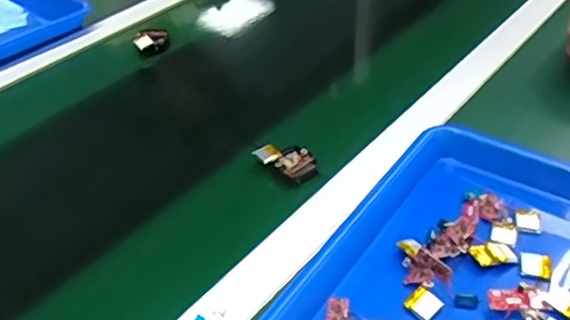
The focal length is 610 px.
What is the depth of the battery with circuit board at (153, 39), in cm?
77.7
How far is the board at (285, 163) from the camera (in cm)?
57.7
